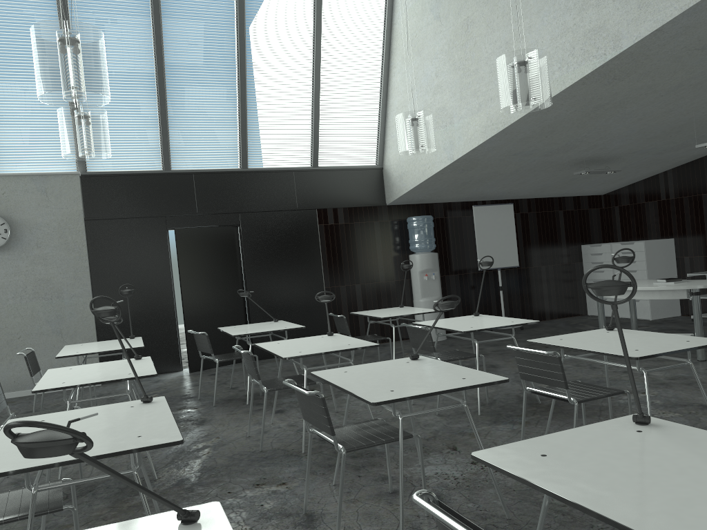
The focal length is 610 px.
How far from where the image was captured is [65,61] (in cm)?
316

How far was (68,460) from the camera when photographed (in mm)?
2134

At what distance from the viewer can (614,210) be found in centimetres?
1014

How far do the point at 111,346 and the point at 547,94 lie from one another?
4.18 meters

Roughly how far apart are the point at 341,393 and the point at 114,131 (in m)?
4.28

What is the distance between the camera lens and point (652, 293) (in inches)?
243

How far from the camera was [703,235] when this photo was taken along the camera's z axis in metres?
8.68

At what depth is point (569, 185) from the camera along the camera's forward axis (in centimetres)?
929

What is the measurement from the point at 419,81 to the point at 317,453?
5.19m

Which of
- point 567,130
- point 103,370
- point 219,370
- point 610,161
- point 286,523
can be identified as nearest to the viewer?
point 286,523

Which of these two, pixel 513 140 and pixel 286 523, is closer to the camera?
pixel 286 523

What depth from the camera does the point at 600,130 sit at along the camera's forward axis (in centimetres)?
668

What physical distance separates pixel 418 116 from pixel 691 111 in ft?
9.94

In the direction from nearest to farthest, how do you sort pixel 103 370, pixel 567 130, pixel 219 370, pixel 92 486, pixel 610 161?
pixel 92 486
pixel 103 370
pixel 567 130
pixel 219 370
pixel 610 161

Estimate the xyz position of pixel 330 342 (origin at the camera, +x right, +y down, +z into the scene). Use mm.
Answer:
(-173, 581, 4577)

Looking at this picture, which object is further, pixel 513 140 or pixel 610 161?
pixel 610 161

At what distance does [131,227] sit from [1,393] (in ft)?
12.5

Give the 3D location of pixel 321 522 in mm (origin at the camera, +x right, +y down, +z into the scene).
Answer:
(-159, 1271, 3025)

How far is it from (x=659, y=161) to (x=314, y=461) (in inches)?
273

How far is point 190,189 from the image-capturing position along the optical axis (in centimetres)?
786

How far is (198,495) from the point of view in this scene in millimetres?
3496

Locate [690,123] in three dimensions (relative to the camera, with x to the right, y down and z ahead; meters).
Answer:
(3.79, -1.59, 6.87)

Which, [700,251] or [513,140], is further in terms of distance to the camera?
[700,251]
